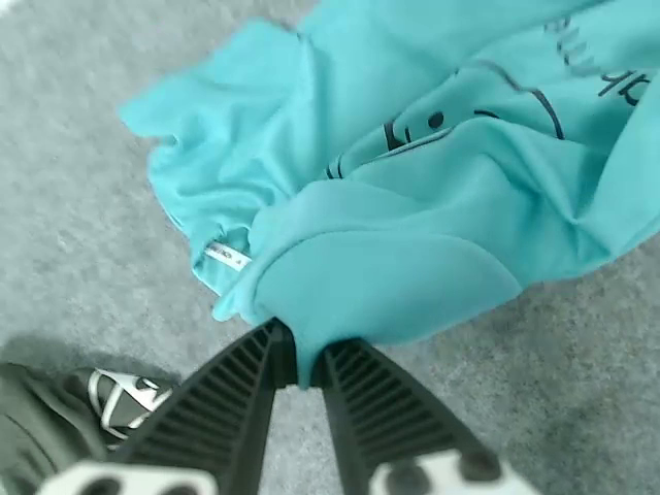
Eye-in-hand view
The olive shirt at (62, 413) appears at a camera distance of 28.1 cm.
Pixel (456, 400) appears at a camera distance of 27.9 cm.
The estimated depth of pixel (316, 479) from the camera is 29.0 cm.
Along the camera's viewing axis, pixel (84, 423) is 28.1 cm out.
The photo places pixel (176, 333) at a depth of 31.2 cm.
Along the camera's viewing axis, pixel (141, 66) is 32.9 cm out.
